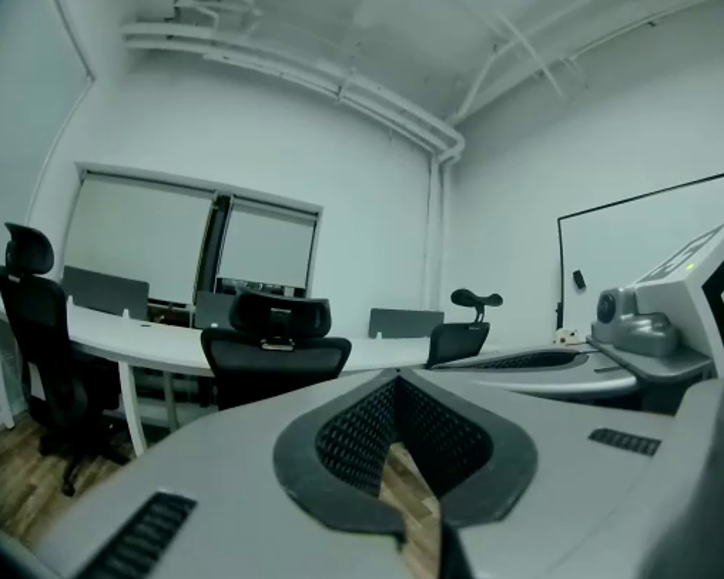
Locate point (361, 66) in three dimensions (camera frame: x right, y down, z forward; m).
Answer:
(-0.098, -2.320, 1.591)

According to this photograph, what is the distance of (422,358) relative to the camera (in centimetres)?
125.0

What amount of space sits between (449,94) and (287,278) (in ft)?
8.853

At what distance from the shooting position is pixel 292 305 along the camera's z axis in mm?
643

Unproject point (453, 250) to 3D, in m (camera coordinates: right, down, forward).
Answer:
(0.946, -0.397, 2.069)

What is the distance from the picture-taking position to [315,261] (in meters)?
1.629

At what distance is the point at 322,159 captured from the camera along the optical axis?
162.7 cm

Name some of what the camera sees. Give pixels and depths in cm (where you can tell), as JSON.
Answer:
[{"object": "table", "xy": [110, 340]}, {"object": "chair", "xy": [275, 347], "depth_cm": 65.3}]

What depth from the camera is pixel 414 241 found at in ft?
6.544

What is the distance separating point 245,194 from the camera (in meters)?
1.499

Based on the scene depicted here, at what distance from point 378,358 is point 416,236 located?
1284mm

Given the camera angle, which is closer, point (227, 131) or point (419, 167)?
point (227, 131)

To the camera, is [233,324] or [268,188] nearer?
[233,324]

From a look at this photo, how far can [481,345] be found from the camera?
129.6 cm

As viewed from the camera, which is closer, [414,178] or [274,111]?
[274,111]

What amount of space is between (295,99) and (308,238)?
1.300 meters

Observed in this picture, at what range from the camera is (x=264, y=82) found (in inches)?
53.92

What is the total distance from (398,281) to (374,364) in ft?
3.144
